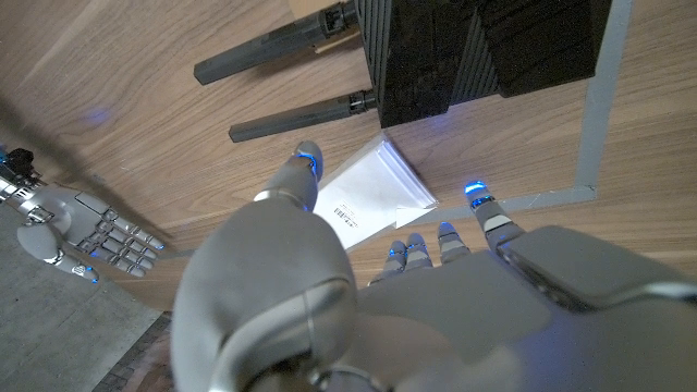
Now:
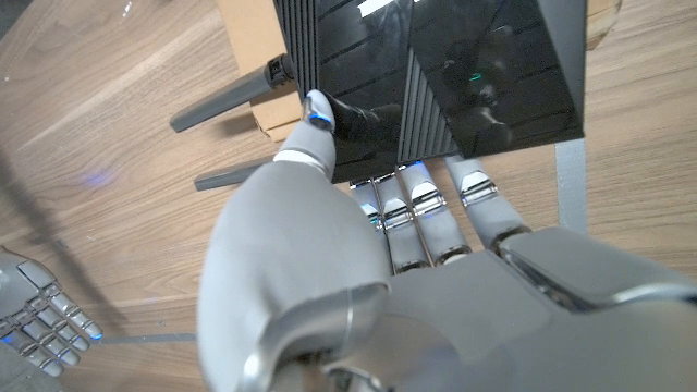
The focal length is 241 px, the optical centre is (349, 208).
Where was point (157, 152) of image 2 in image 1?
[173, 69]
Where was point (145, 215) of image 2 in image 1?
[174, 139]
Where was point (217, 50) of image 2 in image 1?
out of view
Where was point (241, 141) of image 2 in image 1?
hidden
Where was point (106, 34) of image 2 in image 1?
out of view
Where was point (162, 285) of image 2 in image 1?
[204, 204]
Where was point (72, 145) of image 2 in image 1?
[78, 71]
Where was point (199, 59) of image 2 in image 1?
out of view
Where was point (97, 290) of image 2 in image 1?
[143, 215]
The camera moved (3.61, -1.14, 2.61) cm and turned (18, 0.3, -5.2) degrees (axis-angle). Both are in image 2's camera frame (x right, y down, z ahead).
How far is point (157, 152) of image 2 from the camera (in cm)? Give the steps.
In image 1: (173, 69)
Lens distortion: small, but non-square pixels can throw off triangulation
Depth by eye ~ 30.8 cm
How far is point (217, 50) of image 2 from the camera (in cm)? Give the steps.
In image 1: out of view, so can't triangulate
Depth by eye ~ 23.9 cm
